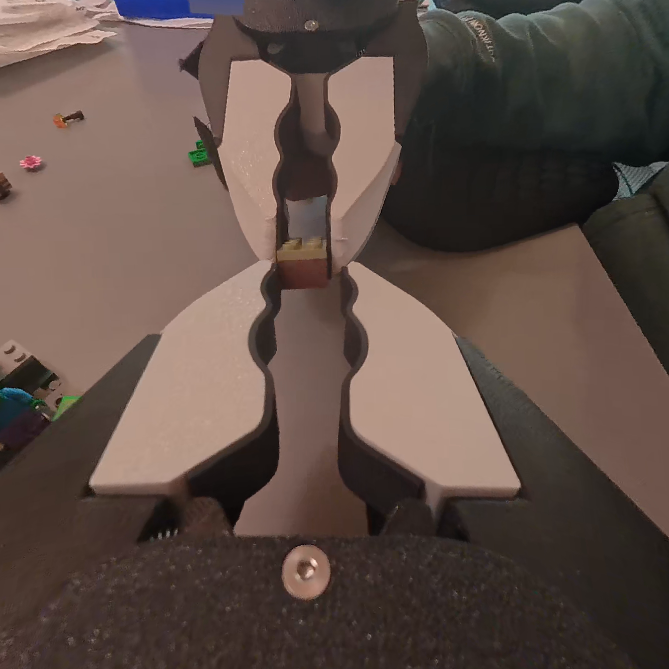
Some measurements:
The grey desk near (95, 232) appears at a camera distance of 25 cm.
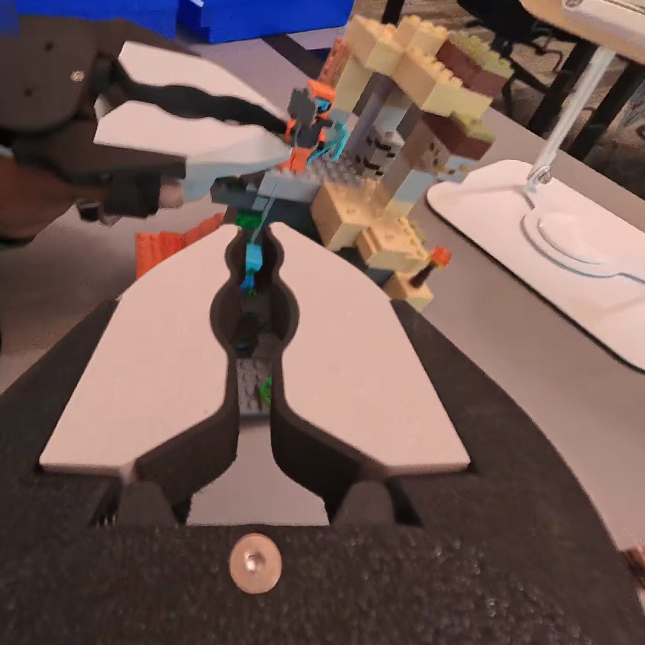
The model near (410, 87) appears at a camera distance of 19 cm.
